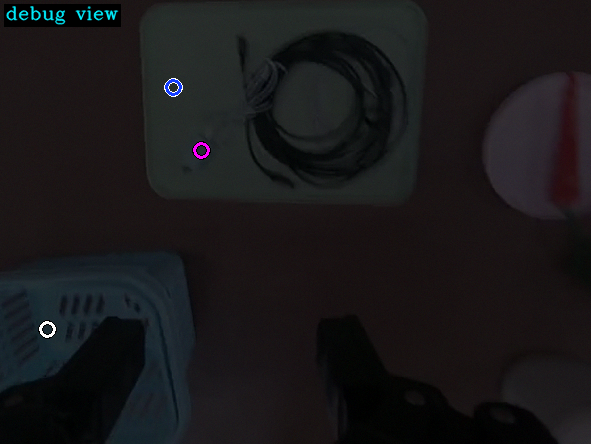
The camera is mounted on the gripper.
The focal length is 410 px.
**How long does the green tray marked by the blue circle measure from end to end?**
about 15.2 inches

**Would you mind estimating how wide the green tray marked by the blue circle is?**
about 10.7 inches

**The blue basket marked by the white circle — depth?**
about 26.4 inches

